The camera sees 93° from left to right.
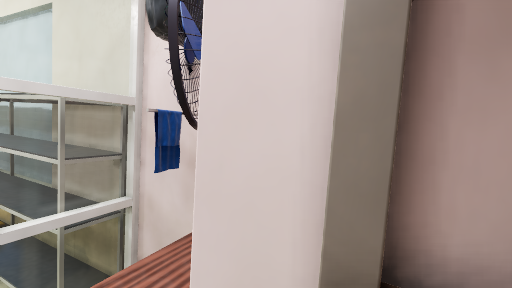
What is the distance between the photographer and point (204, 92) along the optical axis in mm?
256

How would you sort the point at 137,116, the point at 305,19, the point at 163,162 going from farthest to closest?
the point at 137,116, the point at 163,162, the point at 305,19

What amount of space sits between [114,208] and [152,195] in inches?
9.20

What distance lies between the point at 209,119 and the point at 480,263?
0.244m

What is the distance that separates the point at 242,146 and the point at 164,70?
1.533m

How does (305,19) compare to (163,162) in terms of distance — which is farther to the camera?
(163,162)

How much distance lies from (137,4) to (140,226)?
150.5 centimetres

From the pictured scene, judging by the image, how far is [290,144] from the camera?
0.714ft

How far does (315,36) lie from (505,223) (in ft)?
0.612

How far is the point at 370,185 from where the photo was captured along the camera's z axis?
0.461 feet

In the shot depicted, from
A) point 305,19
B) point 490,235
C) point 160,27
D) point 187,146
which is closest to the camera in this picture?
point 490,235

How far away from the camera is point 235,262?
24.8 centimetres

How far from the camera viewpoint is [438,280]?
17.4 centimetres

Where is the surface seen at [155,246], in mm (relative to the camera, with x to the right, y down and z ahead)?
(-693, 707, 1674)

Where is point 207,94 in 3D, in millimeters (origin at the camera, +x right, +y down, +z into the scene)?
(-51, -52, 255)

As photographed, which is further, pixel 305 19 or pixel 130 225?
pixel 130 225

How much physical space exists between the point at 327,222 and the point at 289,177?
0.234ft

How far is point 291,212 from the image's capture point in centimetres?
22.0

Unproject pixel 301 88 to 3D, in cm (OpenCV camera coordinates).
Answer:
(4.0, -4.8, 21.1)

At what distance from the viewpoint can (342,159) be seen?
0.481ft

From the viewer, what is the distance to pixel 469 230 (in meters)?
0.165

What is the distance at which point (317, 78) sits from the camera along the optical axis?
205 millimetres

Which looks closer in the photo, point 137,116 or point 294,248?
point 294,248
